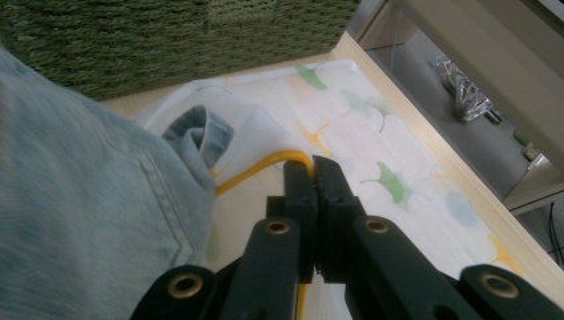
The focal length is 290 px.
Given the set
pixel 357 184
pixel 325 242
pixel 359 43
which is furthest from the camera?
pixel 359 43

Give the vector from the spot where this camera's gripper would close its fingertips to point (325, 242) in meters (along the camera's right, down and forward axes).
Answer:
(0.004, 0.017, -0.031)

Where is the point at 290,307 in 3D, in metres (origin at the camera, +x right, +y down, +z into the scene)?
(0.002, 0.024, 0.048)

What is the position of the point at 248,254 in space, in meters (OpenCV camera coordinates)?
(-0.007, 0.020, 0.062)

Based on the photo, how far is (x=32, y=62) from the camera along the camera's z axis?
0.677ft

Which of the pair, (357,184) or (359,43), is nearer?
(357,184)

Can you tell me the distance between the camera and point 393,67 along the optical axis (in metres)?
1.880

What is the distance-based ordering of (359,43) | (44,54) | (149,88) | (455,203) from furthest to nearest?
(359,43) → (455,203) → (149,88) → (44,54)

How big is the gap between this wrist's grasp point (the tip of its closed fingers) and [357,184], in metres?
0.227

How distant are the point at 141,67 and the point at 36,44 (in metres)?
0.077

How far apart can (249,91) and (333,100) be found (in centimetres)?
11.7

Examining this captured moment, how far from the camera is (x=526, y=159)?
6.262 ft

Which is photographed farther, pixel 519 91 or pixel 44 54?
pixel 519 91

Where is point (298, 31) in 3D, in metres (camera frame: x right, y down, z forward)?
(0.021, -0.159, 0.357)

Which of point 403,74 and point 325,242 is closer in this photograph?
point 325,242

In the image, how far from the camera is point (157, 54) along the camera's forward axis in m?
0.262

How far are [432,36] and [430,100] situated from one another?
0.500 metres

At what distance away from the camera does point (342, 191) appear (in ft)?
0.286

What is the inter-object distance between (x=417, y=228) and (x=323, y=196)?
0.285m

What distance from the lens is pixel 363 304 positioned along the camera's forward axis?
0.065 metres

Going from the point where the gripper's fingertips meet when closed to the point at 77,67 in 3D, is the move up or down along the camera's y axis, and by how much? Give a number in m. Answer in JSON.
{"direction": "up", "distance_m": 0.080}

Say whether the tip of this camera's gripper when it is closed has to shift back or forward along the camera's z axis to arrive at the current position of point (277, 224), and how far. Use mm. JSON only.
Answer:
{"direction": "back", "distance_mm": 40}

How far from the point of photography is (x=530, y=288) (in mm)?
54

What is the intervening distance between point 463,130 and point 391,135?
174.6cm

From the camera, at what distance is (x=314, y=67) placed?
40.9 cm

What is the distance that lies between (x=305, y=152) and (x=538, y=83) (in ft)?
5.083

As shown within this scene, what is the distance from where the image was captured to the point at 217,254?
9.13 inches
